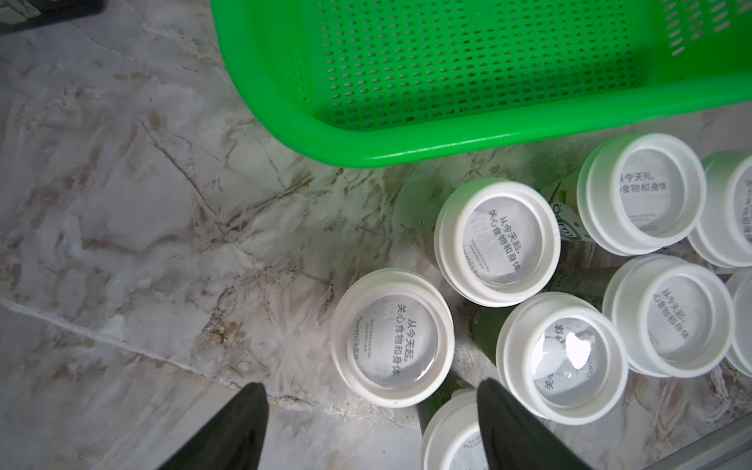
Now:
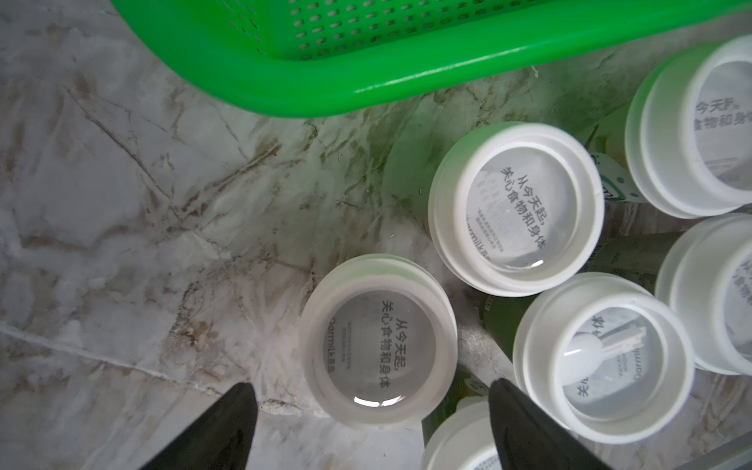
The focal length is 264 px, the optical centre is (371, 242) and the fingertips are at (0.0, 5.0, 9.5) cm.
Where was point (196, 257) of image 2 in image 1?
[233, 266]
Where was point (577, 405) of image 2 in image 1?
[545, 395]
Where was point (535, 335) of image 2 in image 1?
[512, 338]
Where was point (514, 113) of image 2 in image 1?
[498, 167]
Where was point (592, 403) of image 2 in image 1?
[556, 394]
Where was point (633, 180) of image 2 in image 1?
[583, 225]
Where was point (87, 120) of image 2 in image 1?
[155, 147]
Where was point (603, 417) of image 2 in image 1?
[564, 405]
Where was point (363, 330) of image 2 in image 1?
[382, 327]
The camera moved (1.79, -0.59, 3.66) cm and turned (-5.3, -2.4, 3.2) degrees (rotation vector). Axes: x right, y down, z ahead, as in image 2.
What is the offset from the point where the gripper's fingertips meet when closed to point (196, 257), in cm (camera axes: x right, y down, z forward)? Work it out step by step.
Same point in image 1: (233, 266)
Lens distortion: small
Without the rotation = (233, 266) rotated by (5.3, 2.4, -3.2) degrees = (248, 248)
Parallax in x = 248 - 196 = 52 px
Pixels from centre = 248 - 371 = -123 px
Depth = (focal length × move right - pixels from centre × move ahead) / parallax = (264 × 1.79 - (-123) × 3.66) / 52 = (472.56 - (-450.18)) / 52 = 922.74 / 52 = 17.7 cm
Right of the camera = (x - centre x) × depth / focal length = (196 - 371) × 17.7 / 264 = -11.7 cm
Down from the camera = (y - centre y) × depth / focal length = (257 - 242) × 17.7 / 264 = 1.0 cm
From the fingertips = (right, down, depth) - fingertips = (-11.7, 1.0, 17.7) - (0.0, 5.0, 9.5) = (-11.7, -4.0, 8.2) cm
Between the fingers? no
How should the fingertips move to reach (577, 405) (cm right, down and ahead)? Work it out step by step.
Same point in image 1: (545, 395)
Lens distortion: small
Without the rotation = (545, 395) rotated by (5.3, 2.4, -3.2) degrees = (560, 358)
Parallax in y = 358 - 405 = -47 px
Pixels from centre = 358 - 242 = 116 px
Depth = (focal length × move down - pixels from centre × move ahead) / parallax = (264 × (-0.59) - 116 × 3.66) / (-47) = (-155.76 - 424.56) / (-47) = -580.32 / (-47) = 12.3 cm
Right of the camera ≈ 9.6 cm
Down from the camera ≈ 7.1 cm
From the fingertips = (right, down, depth) - fingertips = (9.6, 7.1, 12.3) - (0.0, 5.0, 9.5) = (9.6, 2.1, 2.8) cm
Between the fingers? no
